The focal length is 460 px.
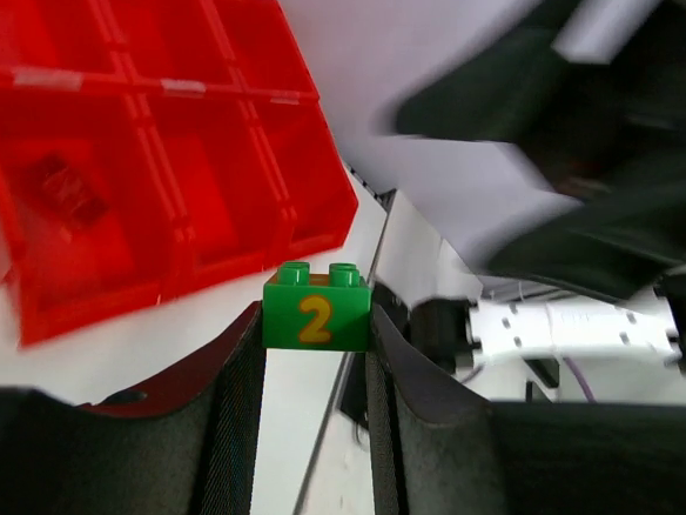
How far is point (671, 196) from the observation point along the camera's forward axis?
144 millimetres

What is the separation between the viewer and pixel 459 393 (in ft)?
0.27

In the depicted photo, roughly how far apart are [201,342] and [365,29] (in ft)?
1.40

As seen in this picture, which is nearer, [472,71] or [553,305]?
[472,71]

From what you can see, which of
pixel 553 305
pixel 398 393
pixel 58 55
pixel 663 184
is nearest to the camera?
pixel 398 393

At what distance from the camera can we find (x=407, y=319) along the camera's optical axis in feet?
2.21

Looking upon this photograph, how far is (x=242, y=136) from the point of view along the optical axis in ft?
1.52

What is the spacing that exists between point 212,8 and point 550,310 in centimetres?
47.0

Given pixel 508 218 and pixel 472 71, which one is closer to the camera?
pixel 472 71

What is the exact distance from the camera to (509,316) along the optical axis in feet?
1.60

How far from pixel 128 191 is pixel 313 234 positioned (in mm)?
227

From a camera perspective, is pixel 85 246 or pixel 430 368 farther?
pixel 85 246

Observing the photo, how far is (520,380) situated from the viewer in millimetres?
907

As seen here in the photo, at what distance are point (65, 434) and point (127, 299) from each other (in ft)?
1.16

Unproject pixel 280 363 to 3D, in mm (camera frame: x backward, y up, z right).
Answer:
(-495, -115, -68)

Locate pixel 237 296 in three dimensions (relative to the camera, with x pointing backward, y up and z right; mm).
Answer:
(-482, -41, -111)

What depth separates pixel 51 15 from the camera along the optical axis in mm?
402

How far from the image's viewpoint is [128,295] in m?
0.36

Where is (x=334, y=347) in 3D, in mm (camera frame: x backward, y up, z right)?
(-140, -27, -3)

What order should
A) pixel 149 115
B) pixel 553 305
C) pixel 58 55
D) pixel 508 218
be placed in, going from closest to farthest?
1. pixel 149 115
2. pixel 58 55
3. pixel 553 305
4. pixel 508 218

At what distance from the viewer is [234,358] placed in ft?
0.32

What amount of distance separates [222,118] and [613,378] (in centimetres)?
119.0

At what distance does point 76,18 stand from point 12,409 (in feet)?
1.48
